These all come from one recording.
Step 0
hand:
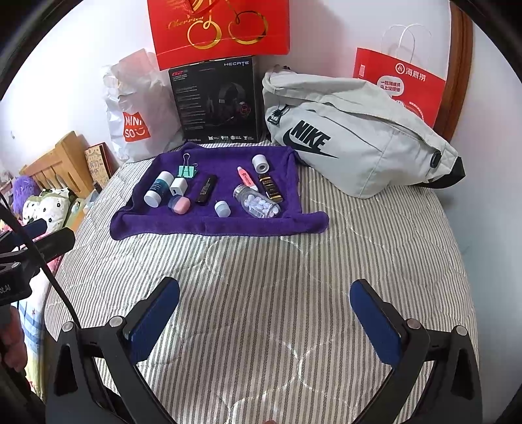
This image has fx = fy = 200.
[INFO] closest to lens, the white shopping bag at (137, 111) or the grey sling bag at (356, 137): the grey sling bag
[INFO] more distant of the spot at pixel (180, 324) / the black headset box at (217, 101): the black headset box at (217, 101)
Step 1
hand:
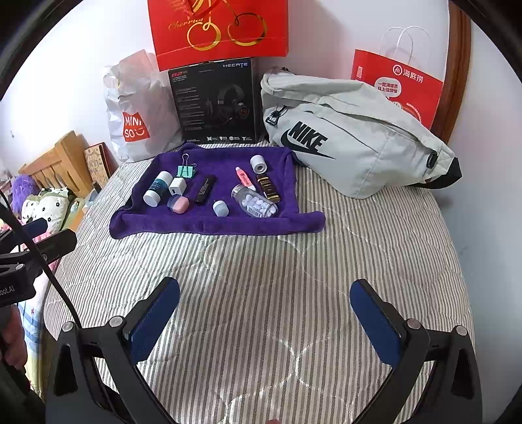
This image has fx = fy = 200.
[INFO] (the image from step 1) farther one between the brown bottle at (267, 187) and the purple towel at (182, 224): the brown bottle
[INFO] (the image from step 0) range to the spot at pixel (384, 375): 0.171 meters
